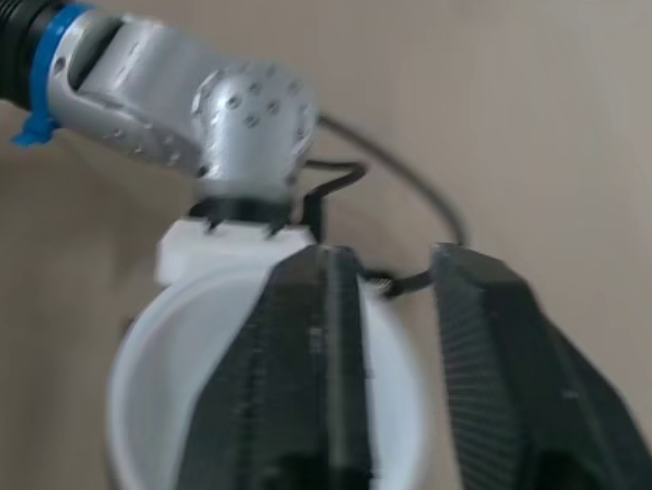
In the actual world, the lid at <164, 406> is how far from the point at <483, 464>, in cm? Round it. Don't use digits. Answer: Eight centimetres
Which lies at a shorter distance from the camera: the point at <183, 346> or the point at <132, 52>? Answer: The point at <183, 346>
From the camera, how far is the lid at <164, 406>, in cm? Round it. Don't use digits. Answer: Fourteen centimetres
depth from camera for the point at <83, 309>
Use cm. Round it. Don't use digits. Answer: Twenty-nine centimetres
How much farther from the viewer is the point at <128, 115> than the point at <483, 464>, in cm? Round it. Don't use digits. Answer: Nineteen centimetres
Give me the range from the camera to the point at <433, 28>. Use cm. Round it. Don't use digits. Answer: Forty-eight centimetres
